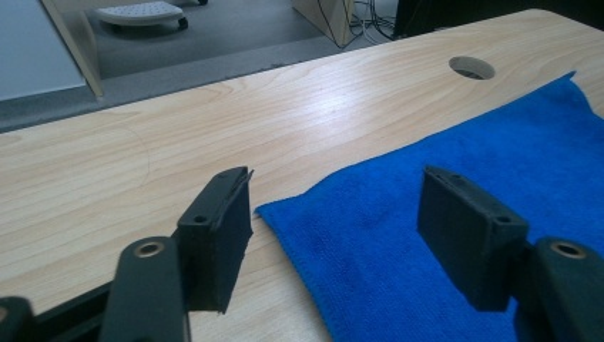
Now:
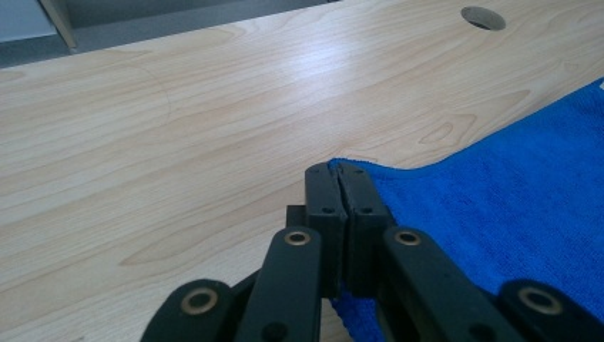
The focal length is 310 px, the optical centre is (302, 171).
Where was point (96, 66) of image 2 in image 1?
[87, 128]
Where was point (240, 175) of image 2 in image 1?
hidden
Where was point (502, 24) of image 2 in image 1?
[491, 73]
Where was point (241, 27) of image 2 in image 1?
[229, 86]
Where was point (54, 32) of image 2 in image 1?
[84, 83]
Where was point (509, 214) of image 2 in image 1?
hidden
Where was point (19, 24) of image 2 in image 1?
[54, 78]
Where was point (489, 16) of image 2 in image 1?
[478, 65]
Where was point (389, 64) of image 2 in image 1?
[372, 118]
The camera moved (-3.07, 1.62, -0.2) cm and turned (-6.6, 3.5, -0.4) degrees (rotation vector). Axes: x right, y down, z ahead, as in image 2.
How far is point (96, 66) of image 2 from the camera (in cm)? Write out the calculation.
In image 1: (87, 128)
Lens distortion: small
Corrected for the turn = (87, 128) rotated by (6.6, -3.5, 0.4) degrees = (52, 86)
Disparity in x = 52 - 96 = -44 px
Pixels from centre = 52 - 302 = -250 px
Depth = (focal length * move right - pixels from centre * move ahead) / disparity = (310 * (-3.07) - (-250) * (-0.2)) / (-44) = (-951.7 - 50) / (-44) = -1001.7 / (-44) = 22.8 cm
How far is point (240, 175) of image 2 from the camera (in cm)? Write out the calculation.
In image 1: hidden, so can't triangulate
Estimated depth ~ 18.7 cm
